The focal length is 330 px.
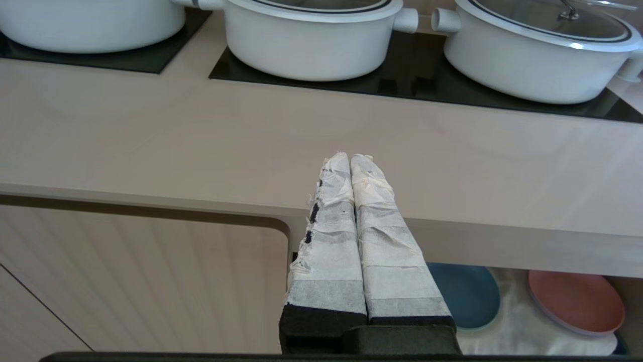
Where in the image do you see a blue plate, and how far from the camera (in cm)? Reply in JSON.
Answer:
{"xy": [467, 294], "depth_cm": 77.6}

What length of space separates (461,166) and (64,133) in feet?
1.704

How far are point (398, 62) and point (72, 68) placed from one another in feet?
1.893

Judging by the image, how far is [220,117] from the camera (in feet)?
1.550

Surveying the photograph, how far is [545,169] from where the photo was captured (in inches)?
18.42

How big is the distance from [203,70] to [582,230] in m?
0.597

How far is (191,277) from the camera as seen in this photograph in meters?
0.459

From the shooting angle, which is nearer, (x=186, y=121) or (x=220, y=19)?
(x=186, y=121)

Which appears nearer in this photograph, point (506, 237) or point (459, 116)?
point (506, 237)

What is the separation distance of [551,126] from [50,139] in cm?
73.9

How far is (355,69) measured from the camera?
22.60 inches

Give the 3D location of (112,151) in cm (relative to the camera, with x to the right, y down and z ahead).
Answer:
(-25.6, -4.0, 39.9)

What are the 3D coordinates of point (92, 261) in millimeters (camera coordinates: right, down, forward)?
(-306, 103, 438)

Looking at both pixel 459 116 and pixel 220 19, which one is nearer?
pixel 459 116

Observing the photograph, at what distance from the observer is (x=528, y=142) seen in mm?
511

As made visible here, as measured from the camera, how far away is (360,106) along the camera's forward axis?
53.7 centimetres

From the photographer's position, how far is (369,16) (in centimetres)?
50.2

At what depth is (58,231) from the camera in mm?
395
